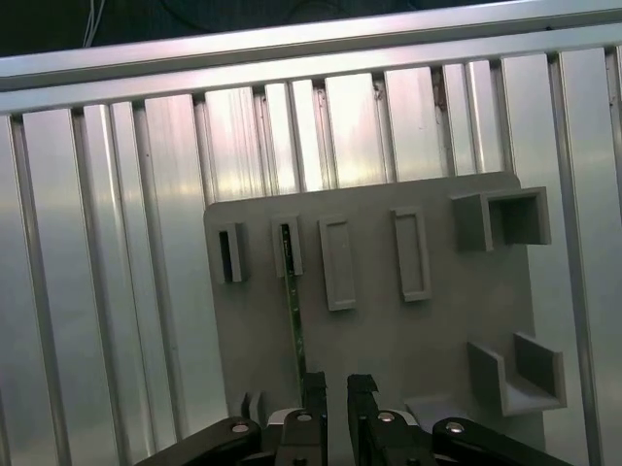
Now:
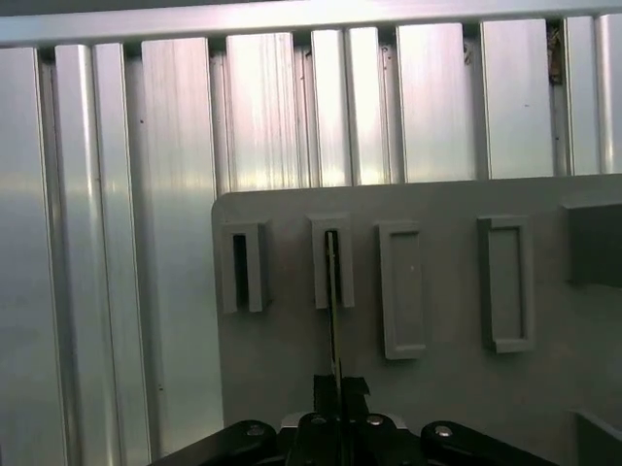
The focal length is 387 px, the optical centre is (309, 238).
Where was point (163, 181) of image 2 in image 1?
[166, 196]
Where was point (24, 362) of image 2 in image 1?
[75, 332]
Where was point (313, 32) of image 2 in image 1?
[266, 86]
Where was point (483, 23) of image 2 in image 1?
[386, 72]
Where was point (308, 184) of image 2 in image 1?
[270, 193]
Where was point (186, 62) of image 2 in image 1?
[176, 112]
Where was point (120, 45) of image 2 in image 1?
[129, 103]
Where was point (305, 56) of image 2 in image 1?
[263, 101]
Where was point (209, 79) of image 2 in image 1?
[194, 122]
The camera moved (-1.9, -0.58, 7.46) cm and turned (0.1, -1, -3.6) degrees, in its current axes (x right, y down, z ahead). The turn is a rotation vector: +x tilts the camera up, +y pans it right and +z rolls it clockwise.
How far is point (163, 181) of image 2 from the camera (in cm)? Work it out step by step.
In image 1: (166, 196)
Lens distortion: small
Without the rotation = (166, 196) rotated by (-0.1, 1, 3.6) degrees = (177, 188)
Disparity in x = 177 - 163 = 14 px
Pixels from centre = 177 - 309 = -132 px
Depth = (focal length * move right - pixels from centre * move ahead) / disparity = (387 * (-1.9) - (-132) * 7.46) / 14 = (-735.3 - (-984.72)) / 14 = 249.42 / 14 = 17.8 cm
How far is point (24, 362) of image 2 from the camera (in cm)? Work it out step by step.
In image 1: (75, 332)
Lens distortion: small
Without the rotation = (75, 332) rotated by (-0.1, 1, 3.6) degrees = (79, 317)
Disparity in x = 79 - 24 = 55 px
Pixels from centre = 79 - 309 = -230 px
Depth = (focal length * move right - pixels from centre * move ahead) / disparity = (387 * (-1.9) - (-230) * 7.46) / 55 = (-735.3 - (-1715.8)) / 55 = 980.5 / 55 = 17.8 cm
